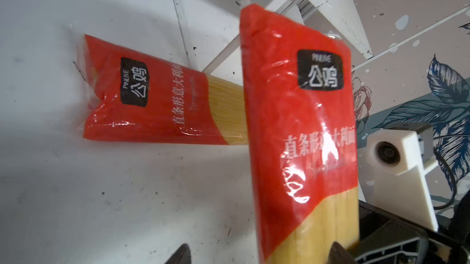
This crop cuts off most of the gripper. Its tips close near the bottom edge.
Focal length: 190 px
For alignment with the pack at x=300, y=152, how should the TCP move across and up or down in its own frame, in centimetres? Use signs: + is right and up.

+2.1, +4.1

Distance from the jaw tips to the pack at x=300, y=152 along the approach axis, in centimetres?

1.9

